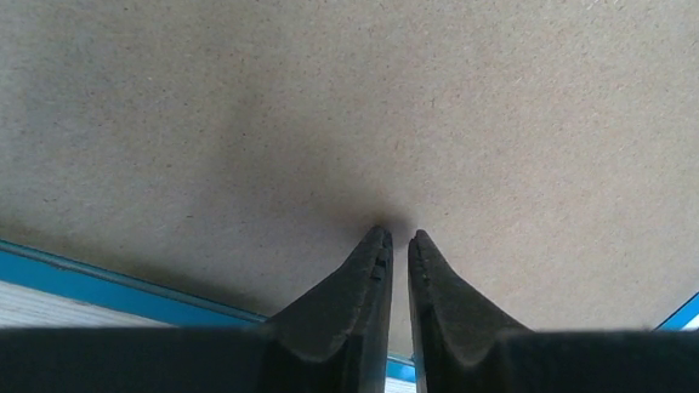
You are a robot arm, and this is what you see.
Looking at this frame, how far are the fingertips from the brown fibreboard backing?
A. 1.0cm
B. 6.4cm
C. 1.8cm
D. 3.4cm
B.
